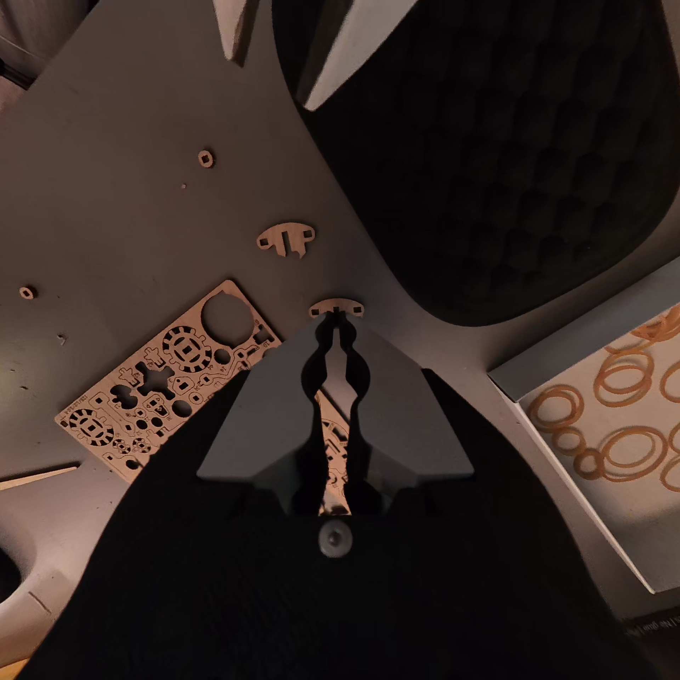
**Question:** From where this photo was taken, how far away is the spot at (457, 46)?
**Answer:** Relative to the camera, the spot at (457, 46) sits at a depth of 107 millimeters.

**Question:** what depth is the spot at (273, 419) at
**Answer:** The distance from the camera to the spot at (273, 419) comes out to 78 millimeters.

**Question:** Determine whether the spot at (432, 34) is positioned at a distance of less than 80 millimeters from the camera.
**Answer:** no

**Question:** Tell me the distance between the camera and the spot at (415, 482).
**Answer:** The camera is separated from the spot at (415, 482) by 63 millimeters.

**Question:** So how far away from us is the spot at (465, 160) in this picture?
**Answer:** The spot at (465, 160) sits 120 millimeters from the camera.

**Question:** Can you estimate how far the spot at (273, 419) is from the spot at (368, 165)?
**Answer:** The vector from the spot at (368, 165) to the spot at (273, 419) has a length of 111 millimeters.

**Question:** How much further from the camera does the spot at (98, 511) appear to be than the spot at (368, 165)?
**Answer:** Relative to the spot at (368, 165), the spot at (98, 511) is further back by 106 millimeters.

